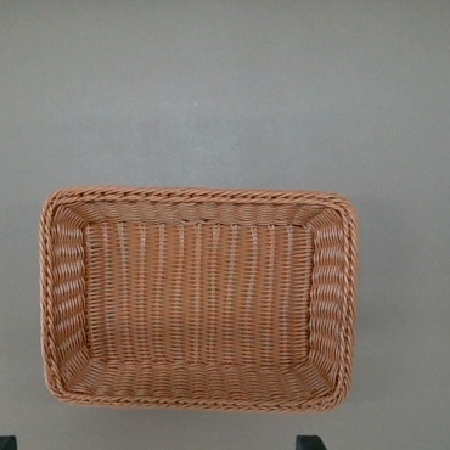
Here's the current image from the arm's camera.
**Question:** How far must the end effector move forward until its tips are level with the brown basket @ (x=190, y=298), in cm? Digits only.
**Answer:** 41.2

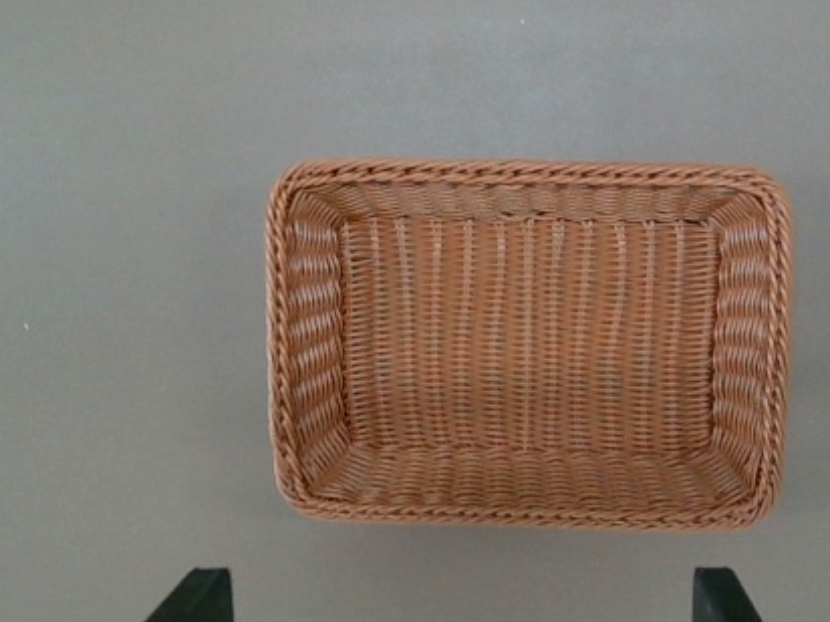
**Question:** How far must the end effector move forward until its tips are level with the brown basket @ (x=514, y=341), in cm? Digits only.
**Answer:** 41.3

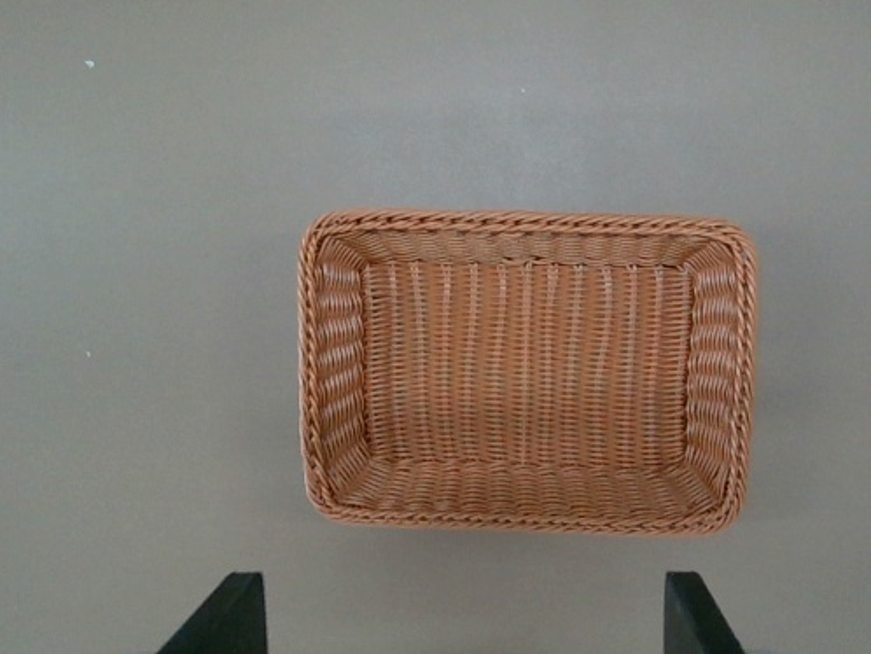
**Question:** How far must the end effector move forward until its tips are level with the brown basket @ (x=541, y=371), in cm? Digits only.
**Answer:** 41.0

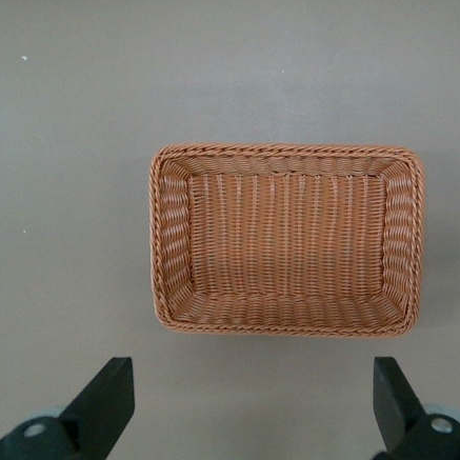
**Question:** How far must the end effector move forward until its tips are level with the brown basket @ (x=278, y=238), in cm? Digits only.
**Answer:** 41.3

